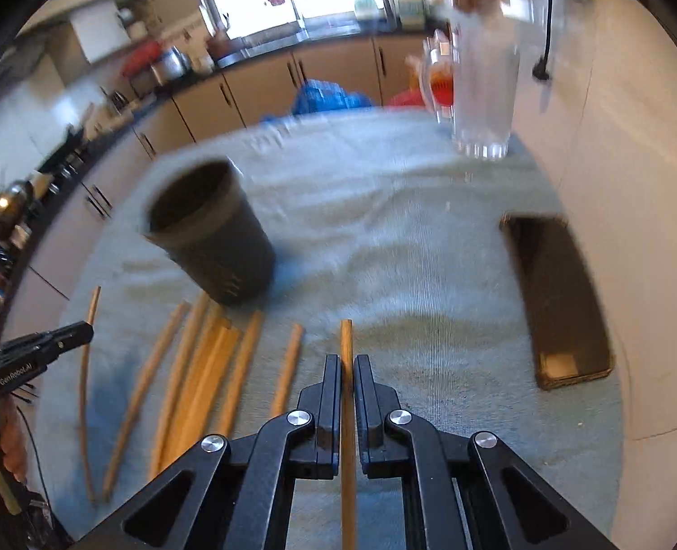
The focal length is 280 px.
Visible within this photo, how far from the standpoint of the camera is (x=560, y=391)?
138 millimetres

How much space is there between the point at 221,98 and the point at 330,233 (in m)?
1.402

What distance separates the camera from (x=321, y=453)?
60 mm

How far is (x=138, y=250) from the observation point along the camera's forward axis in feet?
1.036

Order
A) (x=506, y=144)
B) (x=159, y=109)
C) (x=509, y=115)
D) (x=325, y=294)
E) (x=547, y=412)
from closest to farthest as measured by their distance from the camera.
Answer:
(x=547, y=412), (x=325, y=294), (x=509, y=115), (x=506, y=144), (x=159, y=109)

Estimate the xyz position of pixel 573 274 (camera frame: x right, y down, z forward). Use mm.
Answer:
(203, -4, 176)

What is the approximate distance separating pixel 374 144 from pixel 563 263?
269mm

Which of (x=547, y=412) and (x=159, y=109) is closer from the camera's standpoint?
(x=547, y=412)

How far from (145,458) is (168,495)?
0.684 ft

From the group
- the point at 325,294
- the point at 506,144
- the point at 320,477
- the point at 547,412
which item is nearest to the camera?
the point at 320,477

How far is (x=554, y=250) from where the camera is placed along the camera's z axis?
0.634 ft

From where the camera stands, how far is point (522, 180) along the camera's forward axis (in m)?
0.261

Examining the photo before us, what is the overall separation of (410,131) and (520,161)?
6.22 inches

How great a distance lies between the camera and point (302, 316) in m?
0.214

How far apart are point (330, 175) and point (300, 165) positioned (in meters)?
0.054

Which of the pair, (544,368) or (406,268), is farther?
(406,268)

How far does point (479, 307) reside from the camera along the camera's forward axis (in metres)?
0.190

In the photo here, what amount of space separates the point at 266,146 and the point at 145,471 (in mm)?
447

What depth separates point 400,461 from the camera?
0.058 metres

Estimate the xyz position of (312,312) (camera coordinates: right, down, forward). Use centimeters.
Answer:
(-2.0, 2.9, 21.4)

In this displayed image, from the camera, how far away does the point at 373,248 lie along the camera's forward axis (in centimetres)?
23.8

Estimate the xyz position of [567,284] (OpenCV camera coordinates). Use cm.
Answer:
(19.2, 0.5, 17.4)
